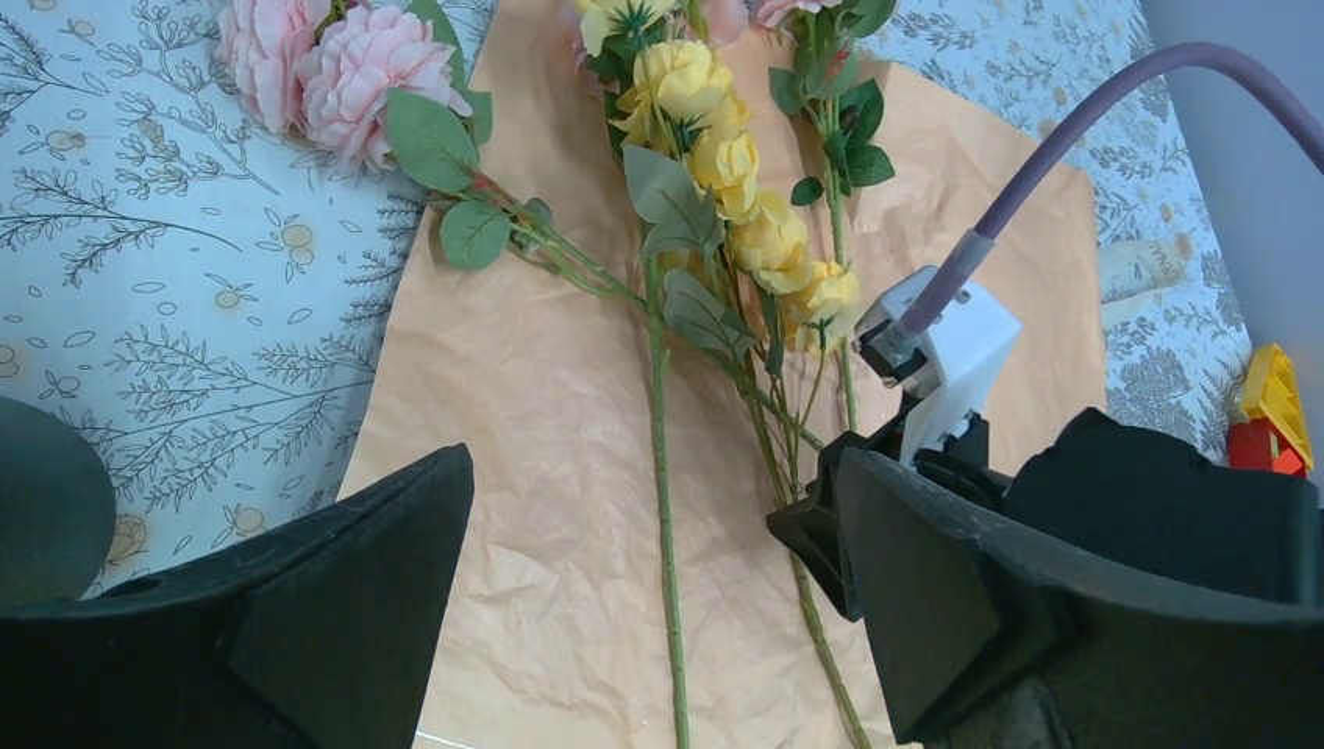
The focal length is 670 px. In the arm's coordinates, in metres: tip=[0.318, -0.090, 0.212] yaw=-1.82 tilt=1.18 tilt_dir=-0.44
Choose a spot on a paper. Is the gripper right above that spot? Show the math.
Paper: pixel (512, 370)
Going straight down, the gripper lands at: (480, 518)
Error right in the picture: about 0.008 m
Error up in the picture: about 0.072 m
Picture right, in the arm's axes = (cos(yaw), sin(yaw)) = (cos(-1.82), sin(-1.82)) = (-0.247, -0.969)
Picture up, in the arm's axes = (-sin(yaw), cos(yaw)) = (0.969, -0.247)
Move = error right * picture right + error up * picture up = 0.008 * (-0.247, -0.969) + 0.072 * (0.969, -0.247) = (0.068, -0.026) m
Target = tip + move = (0.318, -0.090) + (0.068, -0.026) = (0.386, -0.116) m
Distance to move = sqrt(0.068^2 + (-0.026)^2) = 0.073 m
Lined up (within 0.02 m)? 0.073 >= 0.02, so no
